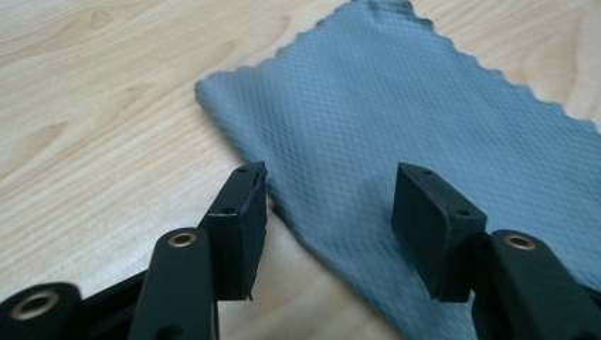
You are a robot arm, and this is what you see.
[INFO] depth at the surface at column 335, row 292 (centimetres): 9.9
[INFO] lens-to-surface at column 176, row 170 distance (centimetres): 11.9
[INFO] depth to the surface at column 16, row 189 (centimetres): 11.5
[INFO] depth at the surface at column 481, row 208 (centimetres): 10.5
[INFO] estimated depth of the surface at column 410, row 276 (centimetres): 8.6
